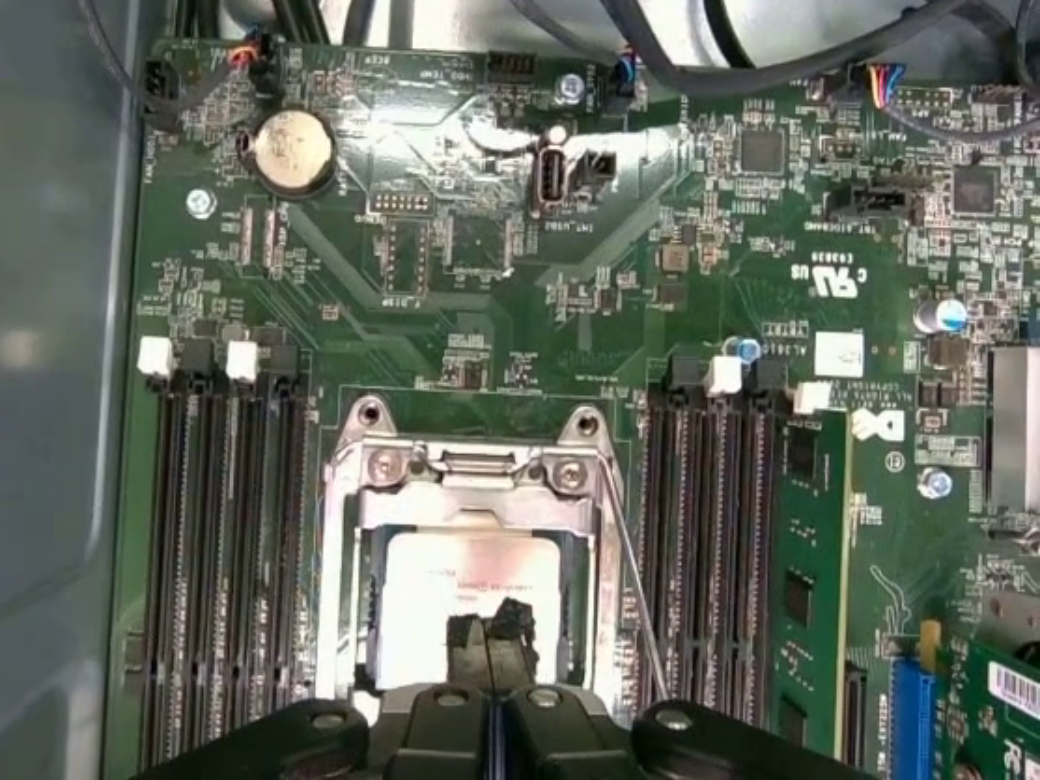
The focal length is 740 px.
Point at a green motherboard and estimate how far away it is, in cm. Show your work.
Position in the image: (490, 252)
Endpoints: (127, 406), (993, 443)
Size in the image = √((993 − 127)² + (443 − 406)²) = 867 px
Real size ≈ 22.7 cm
Depth = focal length × real size ÷ size in the image = 740 × 22.7 ÷ 867 = 19.4 cm
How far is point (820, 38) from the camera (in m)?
0.212
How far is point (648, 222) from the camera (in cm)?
19.5
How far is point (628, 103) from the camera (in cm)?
18.9
